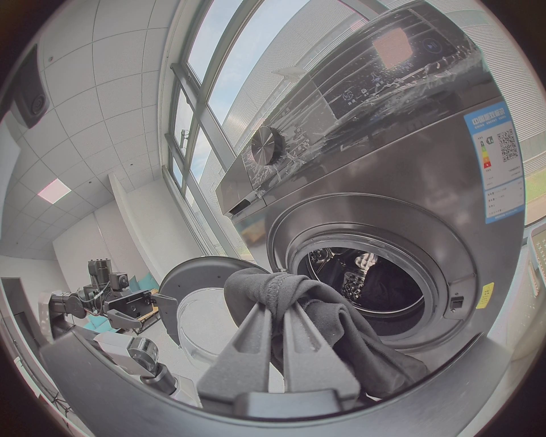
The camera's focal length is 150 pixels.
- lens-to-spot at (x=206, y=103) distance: 1.29 m.
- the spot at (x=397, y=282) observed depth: 0.33 m.
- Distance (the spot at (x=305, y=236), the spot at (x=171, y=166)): 4.16 m.
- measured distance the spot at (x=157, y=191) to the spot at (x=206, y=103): 3.09 m.
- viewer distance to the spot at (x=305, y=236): 0.28 m.
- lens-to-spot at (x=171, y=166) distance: 3.19 m.
